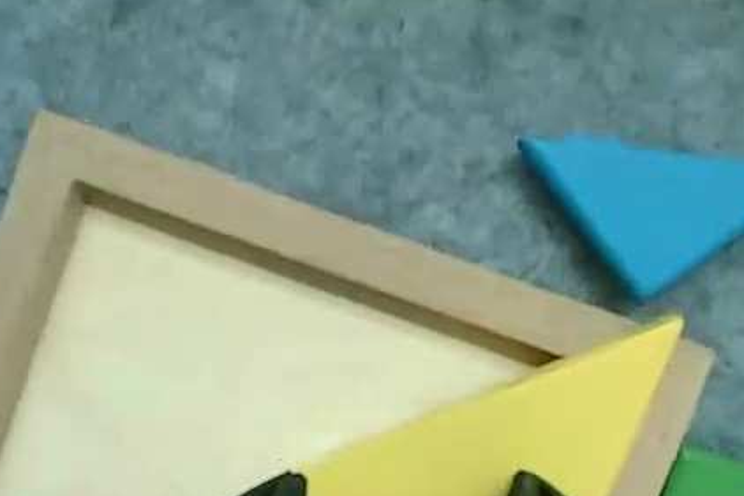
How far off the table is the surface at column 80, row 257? 0.0 cm
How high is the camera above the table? 14.0 cm
